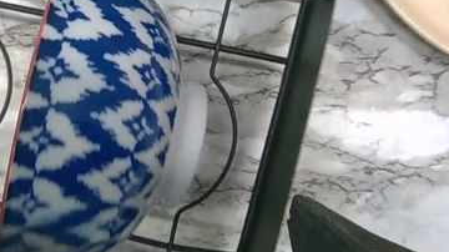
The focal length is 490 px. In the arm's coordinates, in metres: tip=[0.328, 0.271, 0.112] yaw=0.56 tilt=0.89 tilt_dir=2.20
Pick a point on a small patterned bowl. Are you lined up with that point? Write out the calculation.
Small patterned bowl: pixel (94, 134)
Spot straight below the gripper: (142, 210)
Offset right in the image ≈ -0.010 m
Offset up in the image ≈ 0.022 m
Image right, in the arm's axes = (cos(yaw), sin(yaw)) = (cos(0.56), sin(0.56)) = (0.847, 0.531)
Image up, in the arm's axes = (-sin(yaw), cos(yaw)) = (-0.531, 0.847)
Move = offset right · image right + offset up · image up = -0.010 · (0.847, 0.531) + 0.022 · (-0.531, 0.847) = (-0.020, 0.013) m
Goal = tip + move = (0.328, 0.271) + (-0.020, 0.013) = (0.308, 0.284) m
Distance to move = √((-0.020)² + 0.013²) = 0.024 m
Lined up (within 0.02 m)? 0.024 ≥ 0.02, so no
